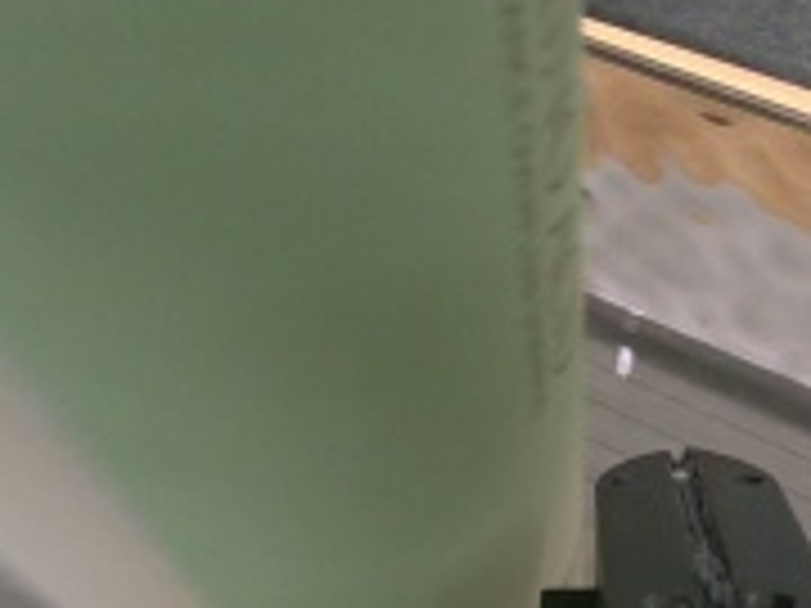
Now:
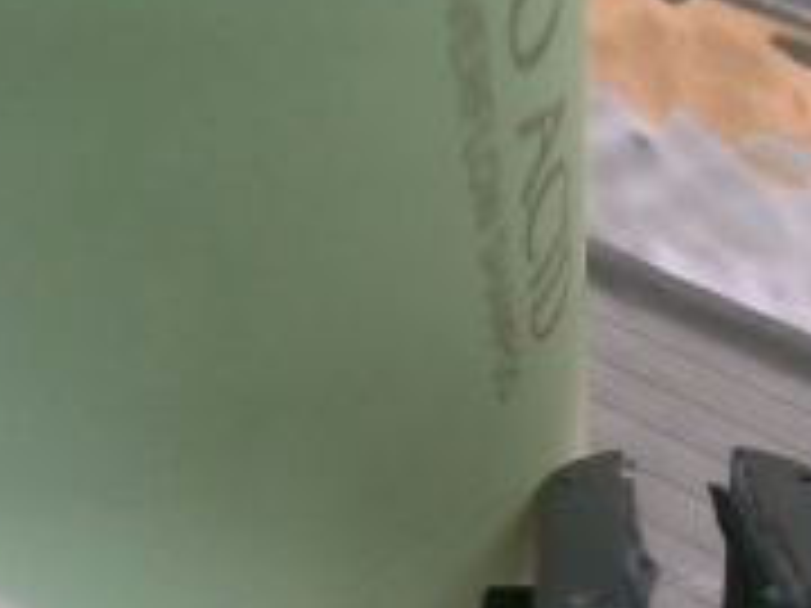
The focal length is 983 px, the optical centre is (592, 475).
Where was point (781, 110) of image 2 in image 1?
[694, 156]
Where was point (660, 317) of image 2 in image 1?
[601, 342]
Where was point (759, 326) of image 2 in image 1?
[690, 349]
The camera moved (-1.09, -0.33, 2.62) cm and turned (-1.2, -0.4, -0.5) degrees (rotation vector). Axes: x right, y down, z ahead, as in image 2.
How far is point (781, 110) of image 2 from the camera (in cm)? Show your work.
Match in image 1: (694, 156)
Lens distortion: small
Corrected for the turn = (694, 156) rotated by (1.2, 0.4, 0.5) degrees = (705, 134)
Disparity in x = 705 - 781 = -76 px
Pixels from centre = 705 - 592 = 113 px
Depth = (focal length * move right - pixels from centre * move ahead) / disparity = (983 * (-1.09) - 113 * 2.62) / (-76) = (-1071.47 - 296.06) / (-76) = -1367.53 / (-76) = 18.0 cm
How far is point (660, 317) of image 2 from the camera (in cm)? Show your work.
Match in image 1: (601, 342)
Lens distortion: small
Corrected for the turn = (601, 342) rotated by (1.2, 0.4, 0.5) degrees = (609, 321)
Disparity in x = 609 - 660 = -51 px
Pixels from centre = 609 - 592 = 17 px
Depth = (focal length * move right - pixels from centre * move ahead) / disparity = (983 * (-1.09) - 17 * 2.62) / (-51) = (-1071.47 - 44.54) / (-51) = -1116.01 / (-51) = 21.9 cm
